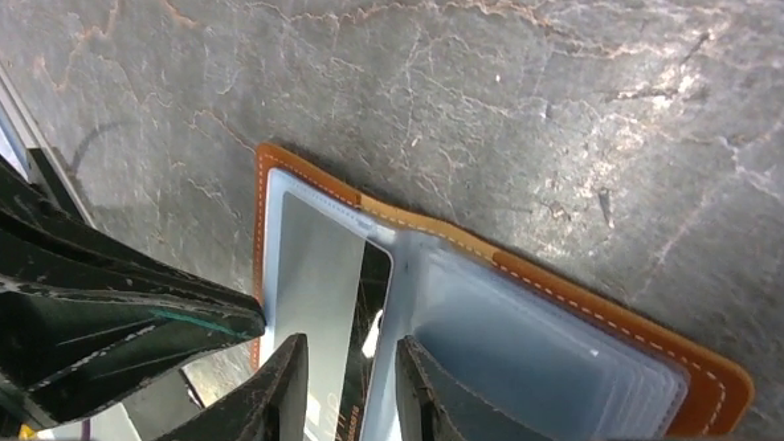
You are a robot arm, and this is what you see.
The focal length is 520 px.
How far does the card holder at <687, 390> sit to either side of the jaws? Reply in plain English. Probably 2.6 inches right.
